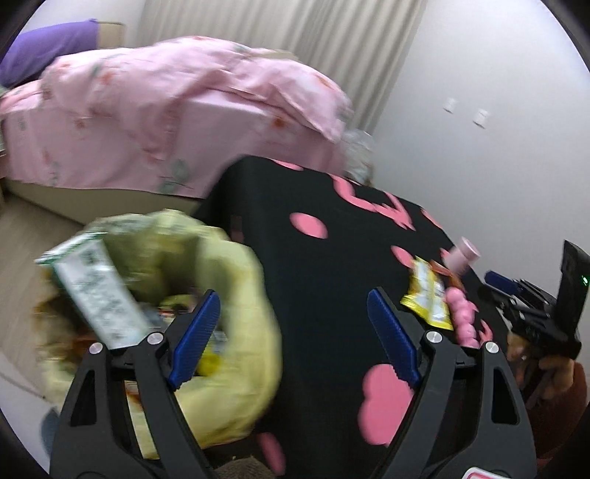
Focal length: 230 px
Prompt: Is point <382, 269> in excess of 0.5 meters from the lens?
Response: no

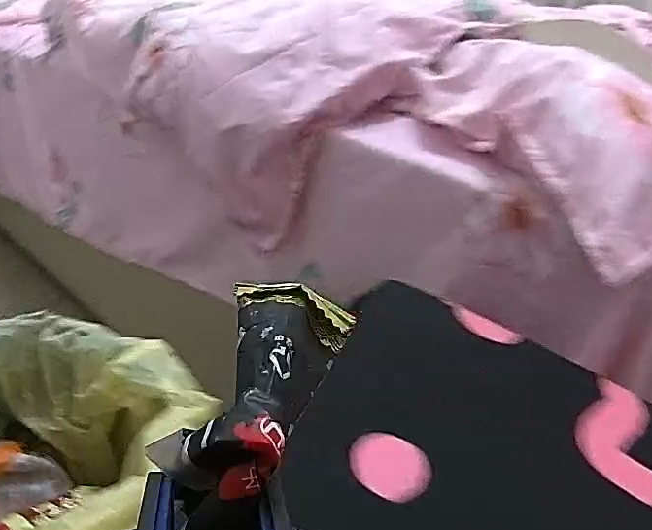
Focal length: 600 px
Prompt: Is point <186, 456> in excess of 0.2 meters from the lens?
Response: no

